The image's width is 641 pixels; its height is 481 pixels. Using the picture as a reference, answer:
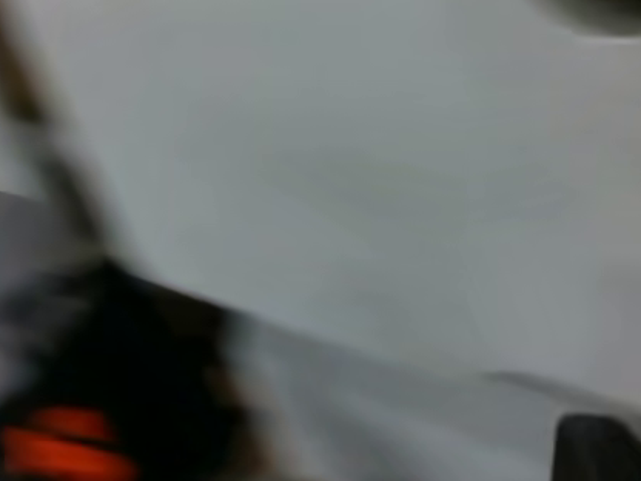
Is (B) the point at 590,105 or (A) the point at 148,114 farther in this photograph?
(A) the point at 148,114

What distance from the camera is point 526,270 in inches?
19.81

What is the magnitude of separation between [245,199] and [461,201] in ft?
0.713

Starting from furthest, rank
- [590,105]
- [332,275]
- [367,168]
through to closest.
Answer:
1. [332,275]
2. [367,168]
3. [590,105]

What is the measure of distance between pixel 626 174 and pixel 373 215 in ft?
0.615

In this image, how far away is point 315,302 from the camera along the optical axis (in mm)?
686

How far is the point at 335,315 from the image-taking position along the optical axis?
67.4cm

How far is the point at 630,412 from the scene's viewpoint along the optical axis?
1.629 ft

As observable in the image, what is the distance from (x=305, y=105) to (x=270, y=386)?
0.491 meters

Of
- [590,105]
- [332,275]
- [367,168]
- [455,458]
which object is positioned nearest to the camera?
[590,105]

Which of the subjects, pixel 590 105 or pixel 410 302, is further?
pixel 410 302

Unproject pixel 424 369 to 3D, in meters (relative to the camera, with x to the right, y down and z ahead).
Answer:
(0.069, 0.085, 0.623)

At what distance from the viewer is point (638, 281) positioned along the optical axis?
1.475 ft

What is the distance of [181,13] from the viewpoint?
24.69 inches

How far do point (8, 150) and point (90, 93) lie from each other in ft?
1.466

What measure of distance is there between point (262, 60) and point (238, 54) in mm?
24

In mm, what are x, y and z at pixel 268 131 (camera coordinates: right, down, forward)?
(-34, -72, 620)

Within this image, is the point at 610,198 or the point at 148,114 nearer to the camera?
the point at 610,198

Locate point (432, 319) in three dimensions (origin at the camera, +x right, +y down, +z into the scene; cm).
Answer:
(7.0, 5.0, 58.8)

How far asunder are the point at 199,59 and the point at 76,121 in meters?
0.249

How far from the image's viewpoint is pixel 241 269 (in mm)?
746

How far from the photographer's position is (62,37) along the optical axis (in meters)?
0.782

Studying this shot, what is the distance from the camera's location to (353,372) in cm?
84.8
